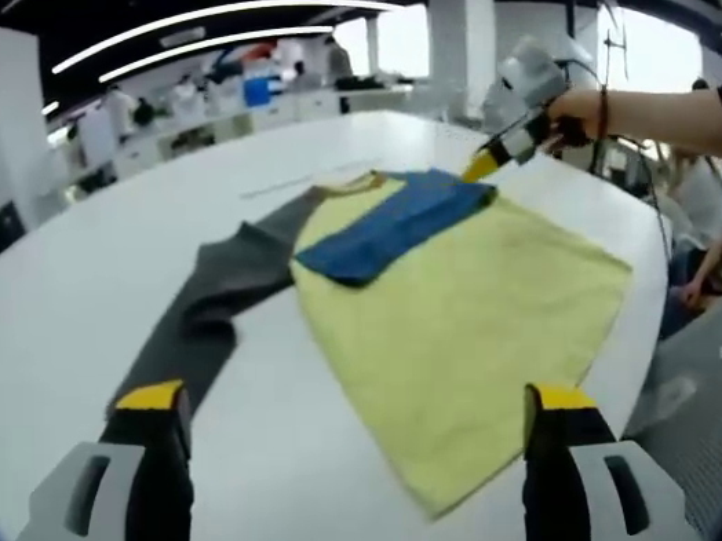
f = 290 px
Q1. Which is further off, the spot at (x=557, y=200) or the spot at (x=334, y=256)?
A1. The spot at (x=557, y=200)

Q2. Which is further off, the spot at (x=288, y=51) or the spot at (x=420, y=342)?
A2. The spot at (x=288, y=51)

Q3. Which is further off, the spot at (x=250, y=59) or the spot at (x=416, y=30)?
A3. The spot at (x=250, y=59)

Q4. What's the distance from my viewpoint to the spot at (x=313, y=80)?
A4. 4.01 meters

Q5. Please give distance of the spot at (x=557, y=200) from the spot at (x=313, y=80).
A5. 4.80 meters

